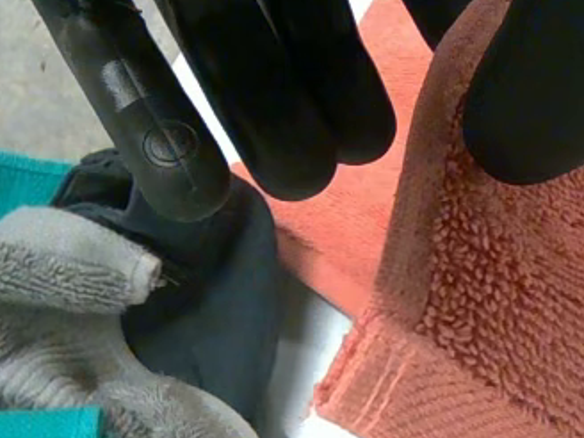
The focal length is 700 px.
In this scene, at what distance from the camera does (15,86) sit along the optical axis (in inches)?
26.15

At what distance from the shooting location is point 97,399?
0.776 ft

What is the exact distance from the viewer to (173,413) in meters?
0.232

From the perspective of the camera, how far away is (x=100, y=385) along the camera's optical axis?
246 mm

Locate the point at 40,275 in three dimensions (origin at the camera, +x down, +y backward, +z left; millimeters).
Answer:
(20, -256, 87)

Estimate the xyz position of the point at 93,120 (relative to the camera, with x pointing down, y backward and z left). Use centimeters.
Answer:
(-9.6, -70.0, 19.0)

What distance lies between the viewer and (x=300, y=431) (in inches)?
10.61

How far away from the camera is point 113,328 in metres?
0.273

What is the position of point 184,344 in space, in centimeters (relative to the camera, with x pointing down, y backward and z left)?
(4.7, -26.8, 3.9)

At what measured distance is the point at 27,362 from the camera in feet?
0.838

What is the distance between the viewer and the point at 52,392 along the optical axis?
24.6cm

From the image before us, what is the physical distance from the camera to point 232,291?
270 millimetres
